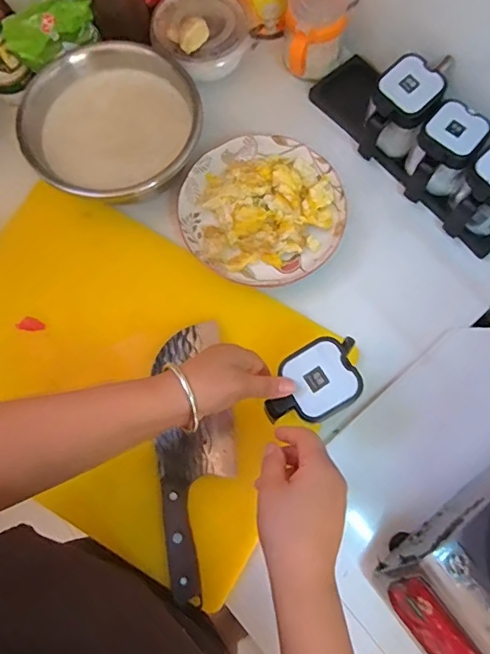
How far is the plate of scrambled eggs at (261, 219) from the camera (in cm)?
60.8
